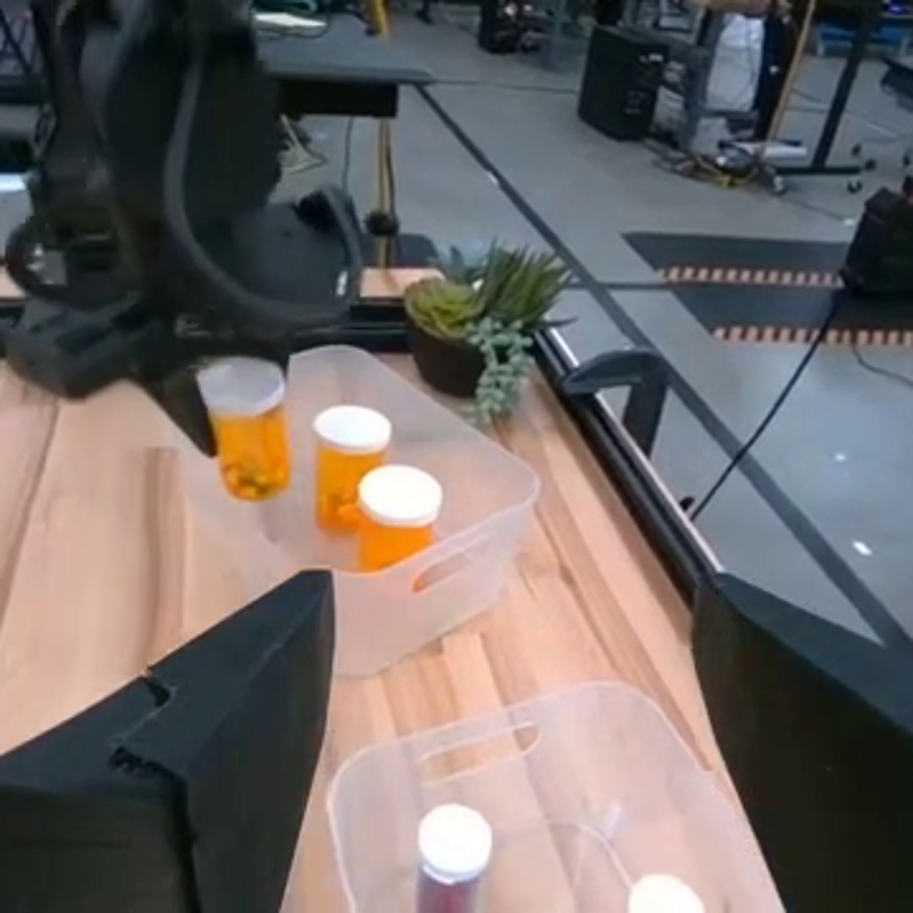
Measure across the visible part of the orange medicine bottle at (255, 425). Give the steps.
Physical size ≈ 3.5 cm
Edges: (217, 435), (284, 419)
Size in the image = sqrt((284 - 217)^2 + (435 - 419)^2) = 69 px
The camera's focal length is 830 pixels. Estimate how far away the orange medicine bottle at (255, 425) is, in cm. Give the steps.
Distance from the camera = focal length * physical size / size in the image = 830 * 3.5 / 69 = 42.1 cm
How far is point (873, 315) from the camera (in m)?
3.100
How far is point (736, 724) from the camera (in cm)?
9.4
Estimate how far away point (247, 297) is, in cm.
33.4
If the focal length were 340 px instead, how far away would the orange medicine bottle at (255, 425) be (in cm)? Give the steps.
Distance from the camera = focal length * physical size / size in the image = 340 * 3.5 / 69 = 17.2 cm
